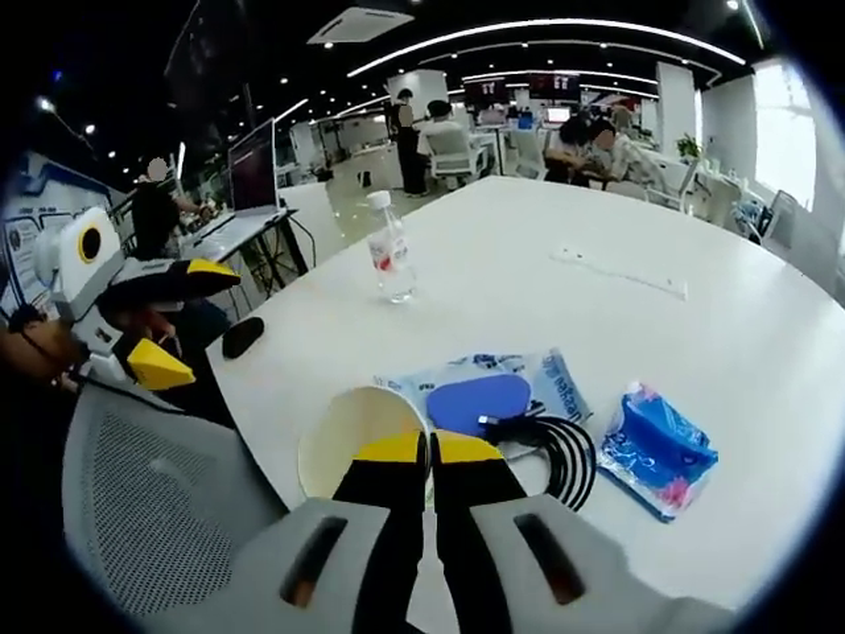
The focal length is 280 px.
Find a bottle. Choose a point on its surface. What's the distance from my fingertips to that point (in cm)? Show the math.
Where the fingertips would meet: pixel (451, 424), depth ≈ 12.8 cm
Bottle: pixel (388, 247), depth ≈ 39.3 cm
Forward = object depth - fingertip depth = 39.3 - 12.8 = 26.5 cm
Right of the fingertips ≈ -6.8 cm
Down from the fingertips ≈ -14.7 cm
Distance = sqrt(forward^2 + right^2 + down^2) = sqrt(26.5^2 + (-6.8)^2 + (-14.7)^2) = 31.1 cm
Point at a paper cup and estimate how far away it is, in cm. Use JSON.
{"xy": [362, 416], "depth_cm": 14.5}
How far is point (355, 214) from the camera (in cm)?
358.4
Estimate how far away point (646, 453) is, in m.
0.177
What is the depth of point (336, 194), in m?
4.540
